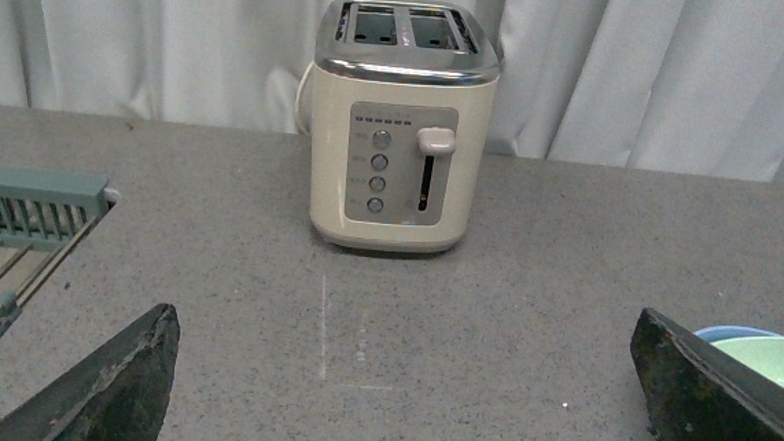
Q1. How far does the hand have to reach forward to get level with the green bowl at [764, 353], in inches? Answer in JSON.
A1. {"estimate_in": 7.6}

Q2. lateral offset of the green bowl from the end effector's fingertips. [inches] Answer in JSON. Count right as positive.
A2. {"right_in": 10.6}

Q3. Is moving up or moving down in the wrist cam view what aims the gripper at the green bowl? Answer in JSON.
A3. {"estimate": "down"}

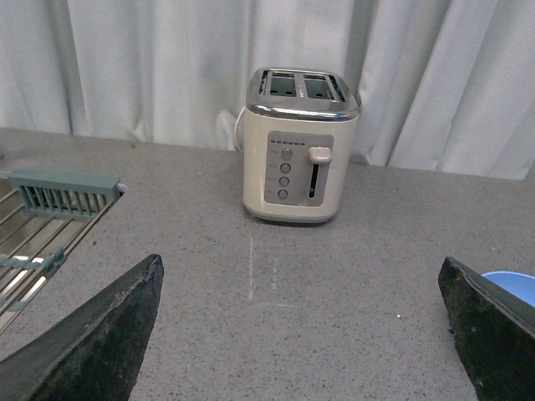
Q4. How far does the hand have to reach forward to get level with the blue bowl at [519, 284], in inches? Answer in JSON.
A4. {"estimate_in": 7.7}

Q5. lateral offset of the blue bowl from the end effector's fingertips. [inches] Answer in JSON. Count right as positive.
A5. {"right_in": 10.7}

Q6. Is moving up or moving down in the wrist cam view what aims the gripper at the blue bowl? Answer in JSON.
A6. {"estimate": "down"}

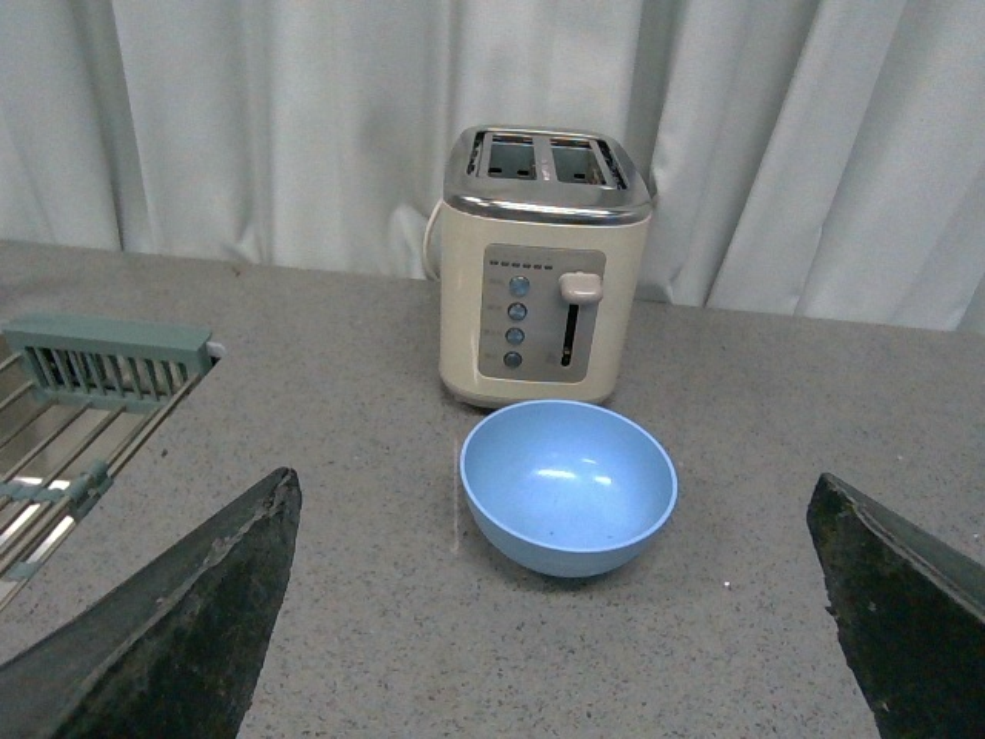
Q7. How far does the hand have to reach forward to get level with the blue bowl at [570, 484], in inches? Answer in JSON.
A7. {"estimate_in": 10.3}

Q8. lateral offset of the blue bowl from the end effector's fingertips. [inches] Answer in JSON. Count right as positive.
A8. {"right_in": 1.8}

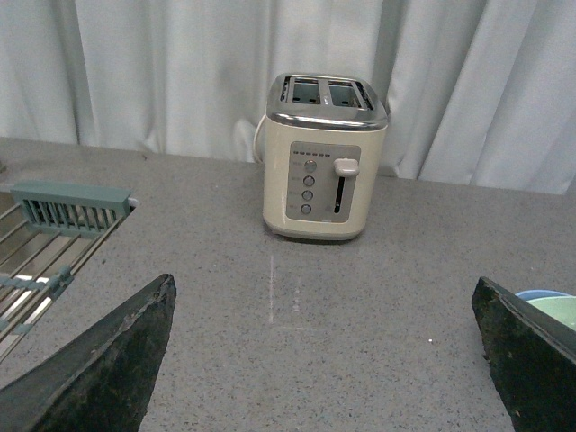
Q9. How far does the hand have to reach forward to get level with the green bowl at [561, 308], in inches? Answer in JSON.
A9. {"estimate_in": 7.6}

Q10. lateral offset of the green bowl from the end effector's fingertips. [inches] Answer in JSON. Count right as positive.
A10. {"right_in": 10.7}

